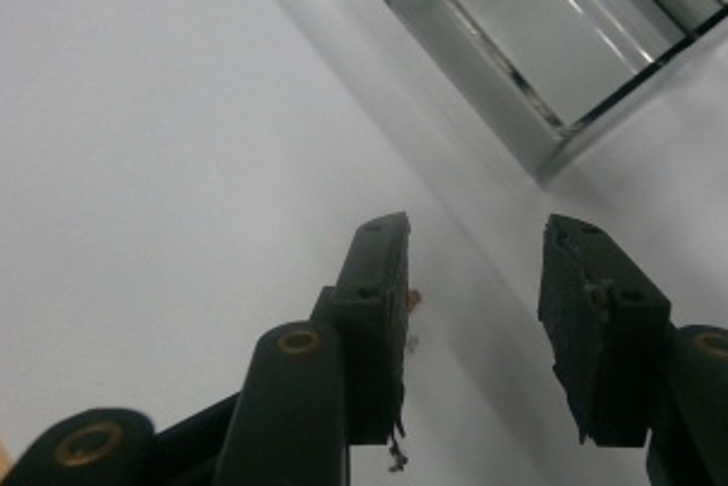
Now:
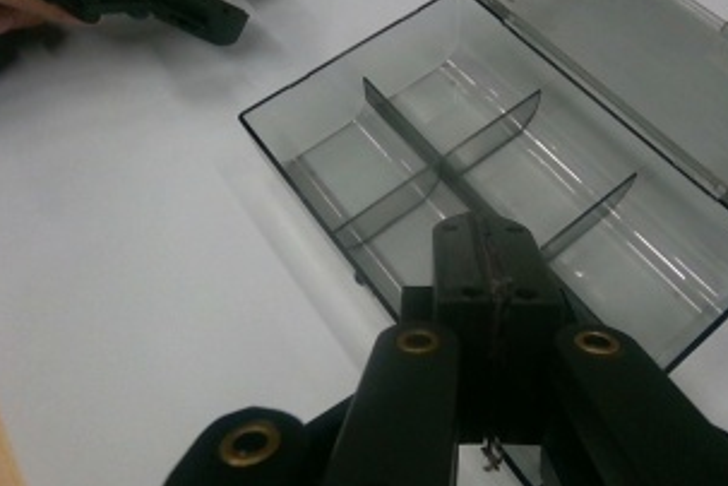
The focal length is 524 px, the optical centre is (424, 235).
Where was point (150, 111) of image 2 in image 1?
out of view
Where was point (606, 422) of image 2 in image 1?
on the gripper
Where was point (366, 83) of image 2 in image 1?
out of view
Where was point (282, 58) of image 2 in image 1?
out of view
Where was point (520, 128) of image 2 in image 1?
out of view
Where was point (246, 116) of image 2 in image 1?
out of view
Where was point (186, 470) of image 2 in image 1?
on the gripper
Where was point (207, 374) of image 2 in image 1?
[98, 48]
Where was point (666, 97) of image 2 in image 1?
out of view
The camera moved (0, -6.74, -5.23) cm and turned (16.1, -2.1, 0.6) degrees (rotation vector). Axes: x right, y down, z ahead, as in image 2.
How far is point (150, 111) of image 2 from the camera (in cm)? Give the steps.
Same point in image 1: out of view, so can't triangulate
Estimated depth: about 28.1 cm
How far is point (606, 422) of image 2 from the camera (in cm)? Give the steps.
Same point in image 1: it moves with the camera, so can't triangulate
Estimated depth: about 5.8 cm
